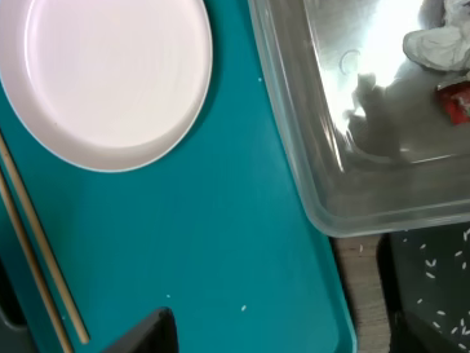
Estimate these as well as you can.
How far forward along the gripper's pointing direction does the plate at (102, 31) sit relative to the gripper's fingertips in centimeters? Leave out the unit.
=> 27.4
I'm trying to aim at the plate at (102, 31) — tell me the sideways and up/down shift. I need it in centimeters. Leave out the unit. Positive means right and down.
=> [-14.3, -4.0]
